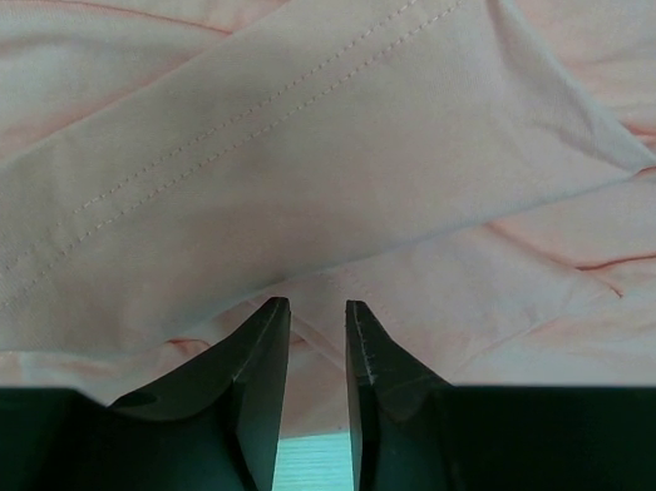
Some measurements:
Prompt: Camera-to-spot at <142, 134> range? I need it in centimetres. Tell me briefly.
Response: Its depth is about 14.6 cm.

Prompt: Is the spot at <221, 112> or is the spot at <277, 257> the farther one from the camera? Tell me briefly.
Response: The spot at <277, 257> is deeper.

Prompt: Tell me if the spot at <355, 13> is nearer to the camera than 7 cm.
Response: No.

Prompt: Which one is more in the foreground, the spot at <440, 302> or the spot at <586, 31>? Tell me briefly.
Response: That's the spot at <586, 31>.

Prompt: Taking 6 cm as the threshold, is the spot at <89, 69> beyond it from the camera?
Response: Yes.

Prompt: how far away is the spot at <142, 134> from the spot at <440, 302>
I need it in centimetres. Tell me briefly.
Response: 12.0 cm or so.

